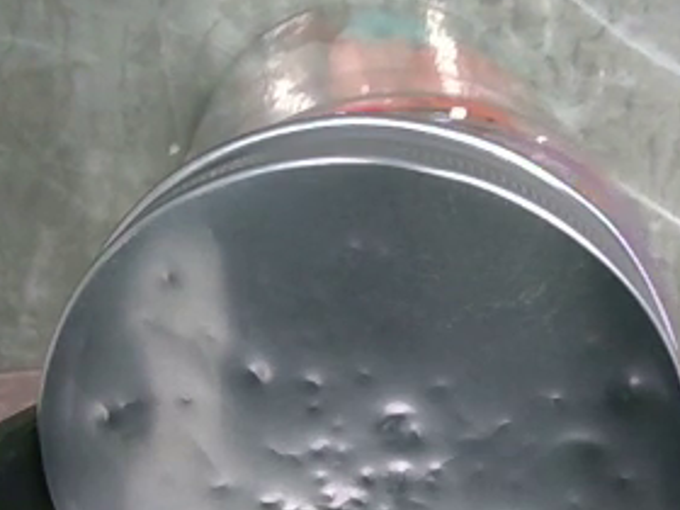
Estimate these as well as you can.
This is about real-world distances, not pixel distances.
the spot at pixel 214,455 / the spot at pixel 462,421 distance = 0.03 m.
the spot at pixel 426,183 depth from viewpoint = 0.10 m.
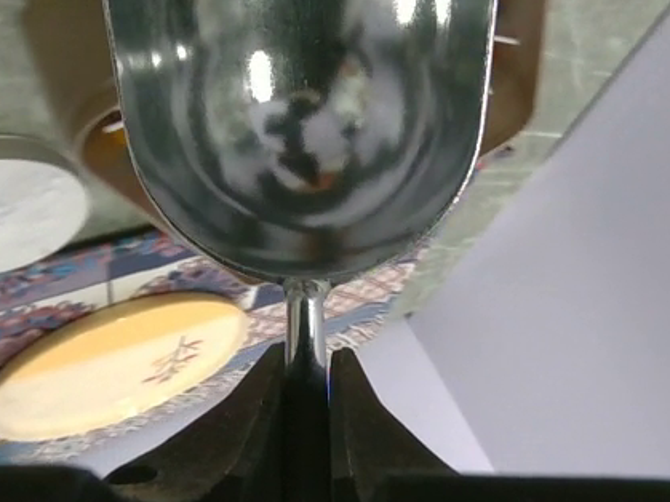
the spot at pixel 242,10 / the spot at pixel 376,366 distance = 0.71 m.
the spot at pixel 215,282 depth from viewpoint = 0.45 m.
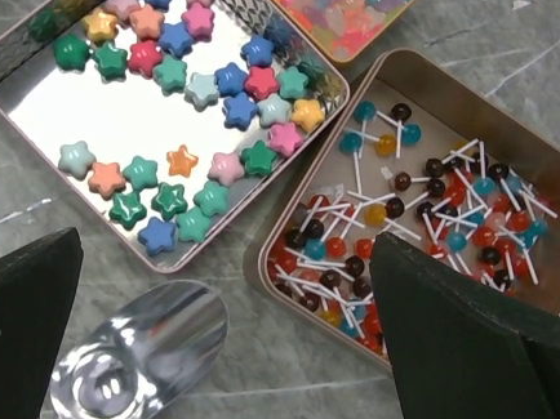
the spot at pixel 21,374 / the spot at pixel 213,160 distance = 0.24 m.
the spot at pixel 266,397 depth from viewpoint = 0.34 m.
